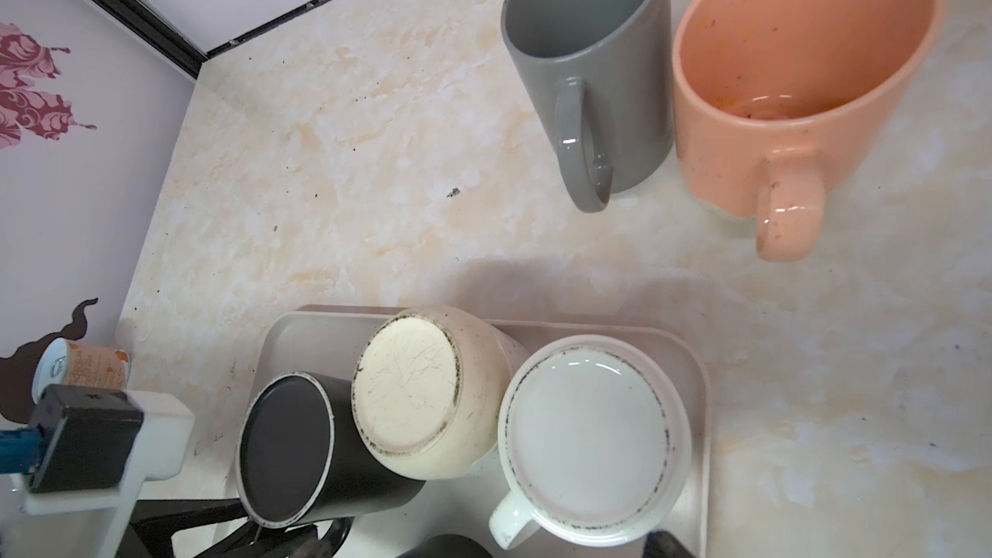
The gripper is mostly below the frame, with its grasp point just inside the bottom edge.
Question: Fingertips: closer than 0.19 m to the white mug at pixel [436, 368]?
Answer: Yes.

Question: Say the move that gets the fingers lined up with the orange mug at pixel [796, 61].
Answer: 0.171 m to the right, 0.109 m up.

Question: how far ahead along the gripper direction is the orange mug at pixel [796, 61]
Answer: 0.189 m.

